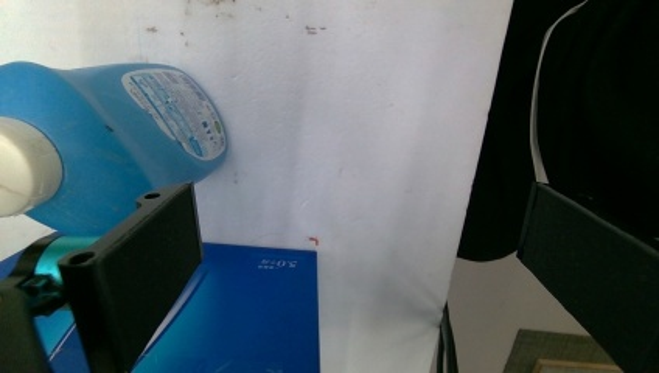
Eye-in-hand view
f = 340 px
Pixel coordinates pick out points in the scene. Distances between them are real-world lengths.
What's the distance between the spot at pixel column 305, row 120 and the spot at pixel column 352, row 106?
4.3 cm
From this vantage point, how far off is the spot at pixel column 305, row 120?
29.8 cm
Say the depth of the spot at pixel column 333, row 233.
33.2 cm
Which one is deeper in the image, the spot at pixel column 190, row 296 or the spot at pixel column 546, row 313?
the spot at pixel column 546, row 313
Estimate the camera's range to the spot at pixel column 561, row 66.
36.4 cm
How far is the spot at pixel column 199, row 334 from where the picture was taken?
21.6 cm
